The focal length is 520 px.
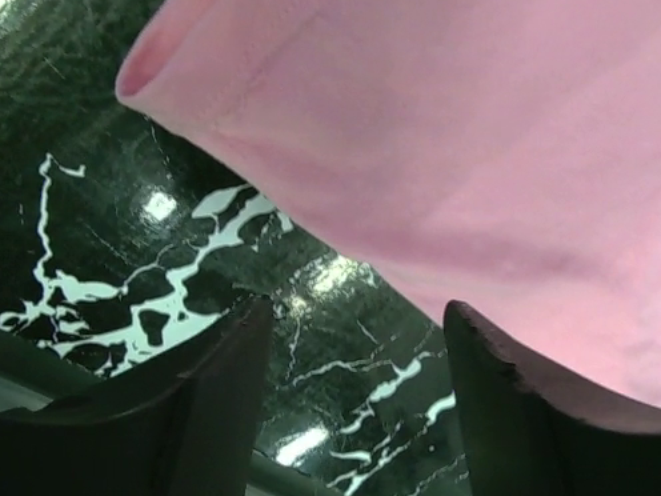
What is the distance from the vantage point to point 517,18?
14.5cm

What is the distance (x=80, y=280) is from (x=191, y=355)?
0.089 metres

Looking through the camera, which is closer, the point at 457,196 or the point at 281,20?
the point at 281,20

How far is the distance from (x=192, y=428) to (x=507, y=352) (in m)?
0.061

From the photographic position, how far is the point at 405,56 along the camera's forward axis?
0.483ft

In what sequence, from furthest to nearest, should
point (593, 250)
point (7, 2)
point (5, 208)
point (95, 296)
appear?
point (593, 250)
point (95, 296)
point (5, 208)
point (7, 2)

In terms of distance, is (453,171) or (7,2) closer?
(7,2)

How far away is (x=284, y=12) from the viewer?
0.439ft

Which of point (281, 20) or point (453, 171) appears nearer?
point (281, 20)

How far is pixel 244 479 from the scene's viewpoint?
0.123m

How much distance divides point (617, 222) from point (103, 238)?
7.24 inches

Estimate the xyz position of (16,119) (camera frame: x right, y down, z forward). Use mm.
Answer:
(-83, -34, 143)

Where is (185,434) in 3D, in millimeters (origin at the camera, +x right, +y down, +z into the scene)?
(-23, 29, 83)

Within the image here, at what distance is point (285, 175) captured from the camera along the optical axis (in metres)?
0.161

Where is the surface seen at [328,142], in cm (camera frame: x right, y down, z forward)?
(0.0, -3.2, 15.8)

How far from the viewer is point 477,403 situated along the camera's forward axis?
0.367 feet

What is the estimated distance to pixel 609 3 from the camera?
14.4cm

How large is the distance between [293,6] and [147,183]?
67 mm

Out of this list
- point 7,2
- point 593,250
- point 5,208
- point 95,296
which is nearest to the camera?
point 7,2

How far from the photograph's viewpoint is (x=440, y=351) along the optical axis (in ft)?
0.723

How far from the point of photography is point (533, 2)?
0.142 m

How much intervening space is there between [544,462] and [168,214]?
0.427 ft
